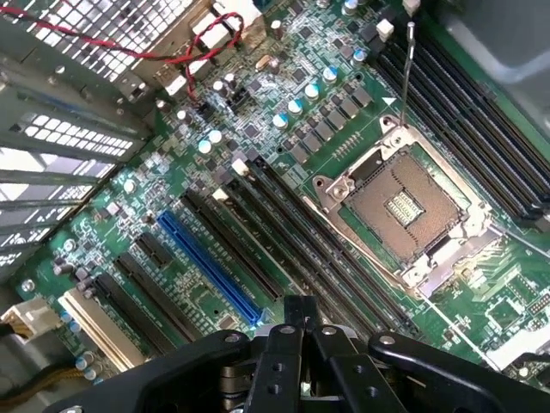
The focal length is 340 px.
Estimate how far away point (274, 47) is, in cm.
21.3
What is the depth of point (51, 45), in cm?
13.6
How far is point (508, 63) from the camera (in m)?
0.191
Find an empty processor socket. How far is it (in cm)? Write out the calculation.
Location: (399, 206)
Endpoints: (374, 173), (436, 243)
Apparent size = √((436 - 374)² + (243 - 173)²) = 94 px
Actual size ≈ 5.7 cm
Depth = focal length · actual size / apparent size = 340 · 5.7 / 94 = 20.6 cm
